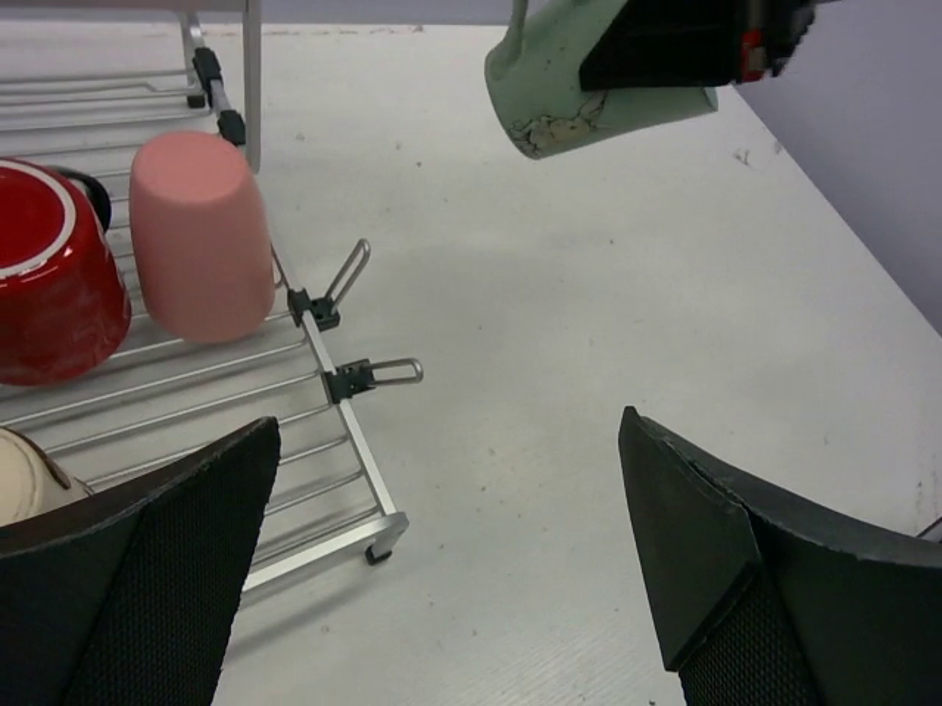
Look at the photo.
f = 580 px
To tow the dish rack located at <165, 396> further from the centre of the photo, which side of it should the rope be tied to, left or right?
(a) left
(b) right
(a)
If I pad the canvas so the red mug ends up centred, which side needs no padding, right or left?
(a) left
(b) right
(b)
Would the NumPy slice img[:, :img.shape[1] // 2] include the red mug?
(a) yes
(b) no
(a)
